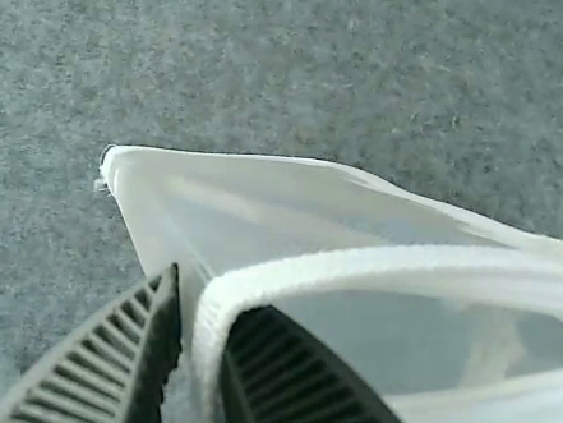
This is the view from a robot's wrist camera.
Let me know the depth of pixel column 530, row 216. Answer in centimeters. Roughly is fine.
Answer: 33
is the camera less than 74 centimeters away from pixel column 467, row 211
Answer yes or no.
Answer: yes
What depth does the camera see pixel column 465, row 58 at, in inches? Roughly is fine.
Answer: 14
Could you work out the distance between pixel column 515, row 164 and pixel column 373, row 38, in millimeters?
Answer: 108
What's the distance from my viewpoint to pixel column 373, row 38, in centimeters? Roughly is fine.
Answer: 34
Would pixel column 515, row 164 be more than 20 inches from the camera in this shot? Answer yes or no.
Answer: no
